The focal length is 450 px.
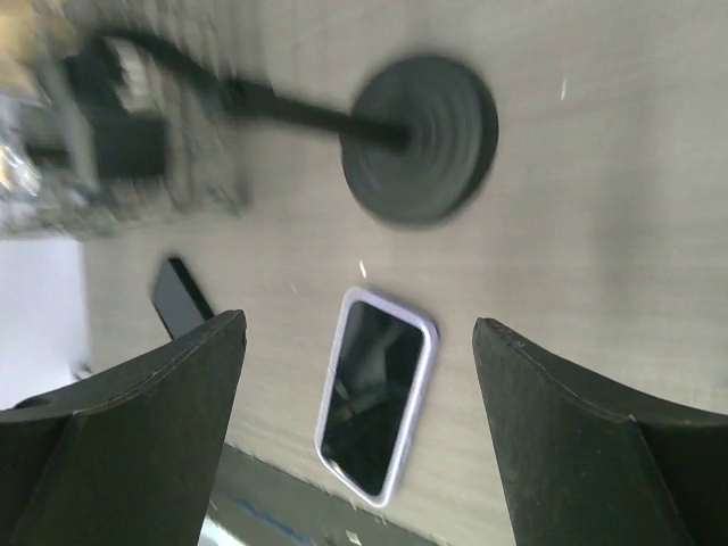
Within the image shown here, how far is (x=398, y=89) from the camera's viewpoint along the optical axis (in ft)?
0.918

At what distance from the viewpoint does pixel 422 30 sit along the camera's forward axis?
28.4 cm

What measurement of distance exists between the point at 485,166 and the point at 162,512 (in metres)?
0.231

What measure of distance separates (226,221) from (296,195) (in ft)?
0.340

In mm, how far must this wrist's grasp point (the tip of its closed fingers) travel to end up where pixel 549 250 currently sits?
145

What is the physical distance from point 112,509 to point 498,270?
0.758ft

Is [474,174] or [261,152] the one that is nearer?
[474,174]

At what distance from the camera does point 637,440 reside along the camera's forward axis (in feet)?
0.198

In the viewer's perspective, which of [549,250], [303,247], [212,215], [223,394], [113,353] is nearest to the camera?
[223,394]

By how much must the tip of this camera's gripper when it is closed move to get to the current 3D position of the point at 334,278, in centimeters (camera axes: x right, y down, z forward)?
(-2.1, -1.4, 20.2)

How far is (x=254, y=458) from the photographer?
17.44 inches

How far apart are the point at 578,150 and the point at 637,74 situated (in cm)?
4.2

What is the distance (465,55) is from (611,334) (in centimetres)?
18.0

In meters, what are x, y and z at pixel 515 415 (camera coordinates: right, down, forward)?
(0.037, 0.035, 0.108)

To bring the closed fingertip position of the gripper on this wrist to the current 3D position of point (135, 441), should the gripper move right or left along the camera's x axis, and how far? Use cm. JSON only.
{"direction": "left", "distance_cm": 3.9}

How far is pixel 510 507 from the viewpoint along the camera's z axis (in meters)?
0.114

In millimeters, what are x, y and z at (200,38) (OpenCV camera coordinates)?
(-163, -232, 437)

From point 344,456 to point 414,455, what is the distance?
0.062m

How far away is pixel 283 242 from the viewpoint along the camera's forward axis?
0.387 m

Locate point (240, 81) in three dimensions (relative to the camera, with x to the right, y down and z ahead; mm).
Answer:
(-53, -81, 187)

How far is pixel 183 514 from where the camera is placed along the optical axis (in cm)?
10.1

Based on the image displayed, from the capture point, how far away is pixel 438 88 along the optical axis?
26.4 cm

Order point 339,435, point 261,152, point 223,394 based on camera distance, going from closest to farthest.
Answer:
point 223,394 → point 339,435 → point 261,152

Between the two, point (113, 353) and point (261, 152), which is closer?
point (261, 152)

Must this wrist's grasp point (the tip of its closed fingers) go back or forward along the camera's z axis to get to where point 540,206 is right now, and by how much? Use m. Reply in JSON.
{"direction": "forward", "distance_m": 0.097}

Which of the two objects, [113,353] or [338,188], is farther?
[113,353]

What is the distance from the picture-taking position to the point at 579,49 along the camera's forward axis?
0.227 metres
